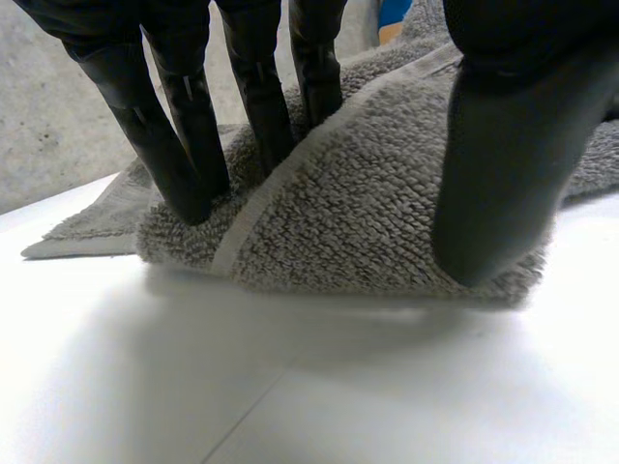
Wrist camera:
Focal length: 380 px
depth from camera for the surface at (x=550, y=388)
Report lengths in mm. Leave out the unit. 99
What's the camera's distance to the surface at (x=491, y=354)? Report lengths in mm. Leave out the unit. 112
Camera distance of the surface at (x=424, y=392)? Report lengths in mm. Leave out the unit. 104
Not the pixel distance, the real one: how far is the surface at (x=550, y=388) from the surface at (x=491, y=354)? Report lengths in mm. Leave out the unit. 17
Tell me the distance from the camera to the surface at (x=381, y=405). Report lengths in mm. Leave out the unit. 103
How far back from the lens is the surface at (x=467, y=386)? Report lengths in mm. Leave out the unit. 104
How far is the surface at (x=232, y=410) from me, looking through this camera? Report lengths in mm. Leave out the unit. 110
